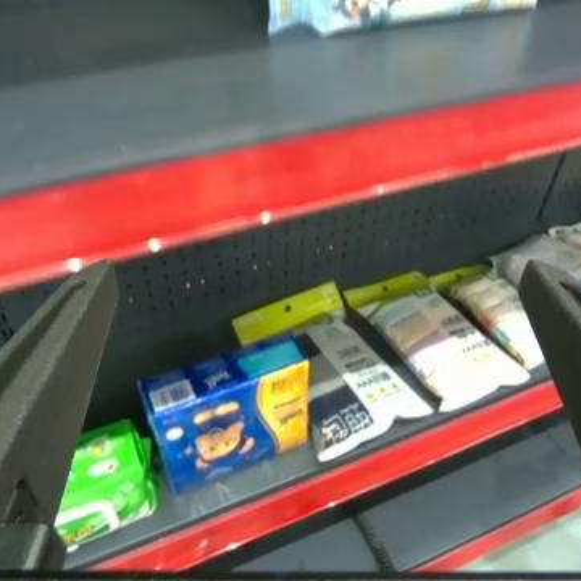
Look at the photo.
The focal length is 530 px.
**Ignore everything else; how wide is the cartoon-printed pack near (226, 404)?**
Roughly 158 mm

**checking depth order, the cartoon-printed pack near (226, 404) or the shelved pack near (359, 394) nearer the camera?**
The cartoon-printed pack

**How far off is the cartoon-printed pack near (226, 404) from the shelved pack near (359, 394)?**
Roughly 184 mm

